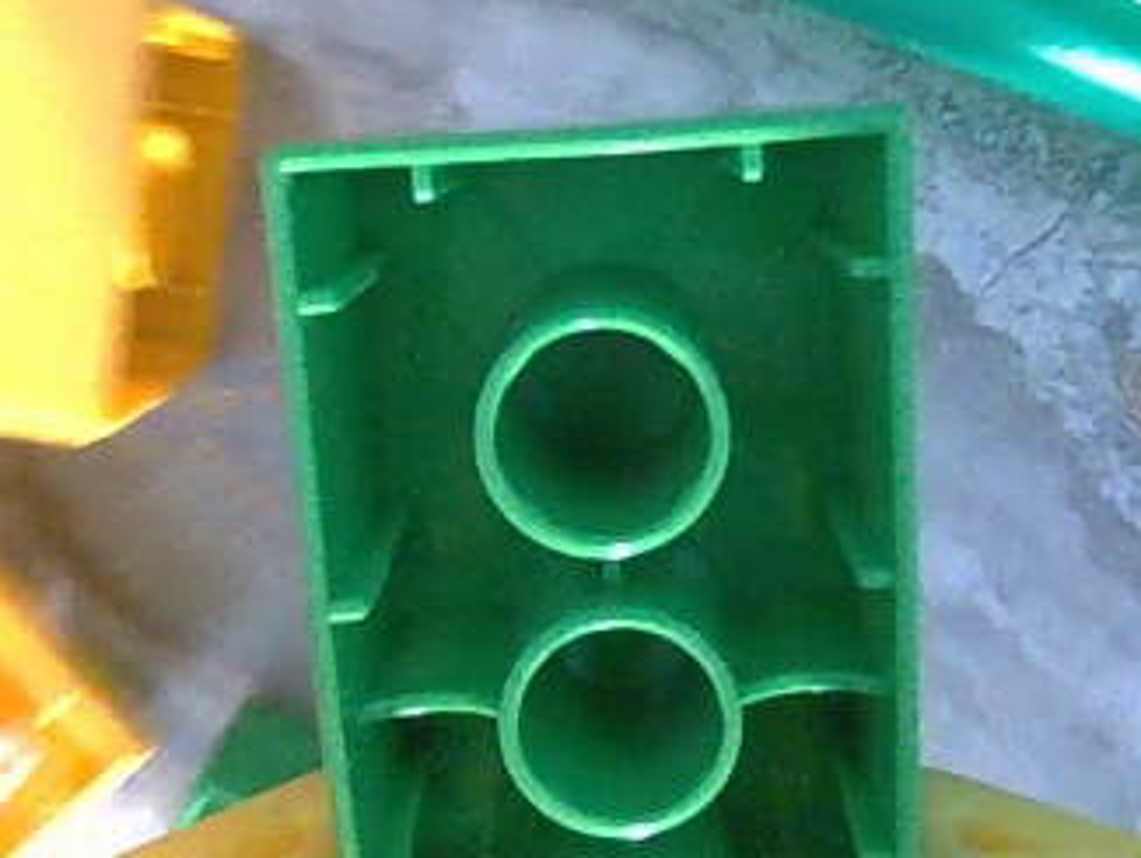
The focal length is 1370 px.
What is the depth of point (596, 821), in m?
0.067
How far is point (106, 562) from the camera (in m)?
0.128
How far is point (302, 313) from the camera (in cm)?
6.4
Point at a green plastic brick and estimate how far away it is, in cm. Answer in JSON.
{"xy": [603, 362], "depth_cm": 7.9}
